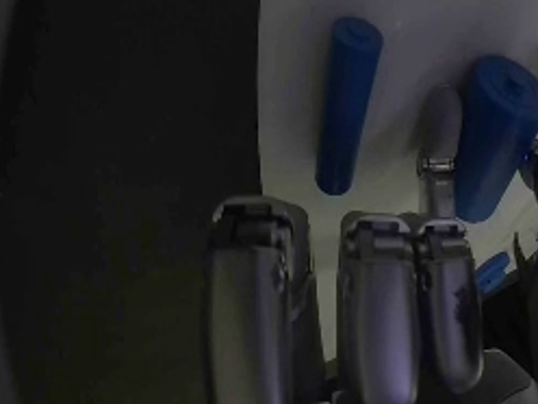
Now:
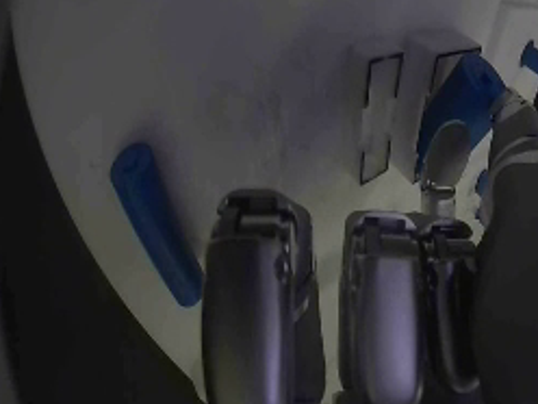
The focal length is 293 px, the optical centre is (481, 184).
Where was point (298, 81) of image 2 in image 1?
[491, 49]
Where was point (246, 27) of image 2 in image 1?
out of view
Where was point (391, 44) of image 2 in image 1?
out of view
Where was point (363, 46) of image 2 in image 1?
out of view
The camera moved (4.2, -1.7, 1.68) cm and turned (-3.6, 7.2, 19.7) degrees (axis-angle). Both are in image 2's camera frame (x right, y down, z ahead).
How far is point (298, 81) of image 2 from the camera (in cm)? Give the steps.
Match in image 1: (491, 49)
Lens distortion: too large to triangulate
Estimated depth: about 9.4 cm
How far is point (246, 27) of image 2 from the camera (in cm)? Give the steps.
Match in image 1: out of view, so can't triangulate
Estimated depth: about 6.8 cm
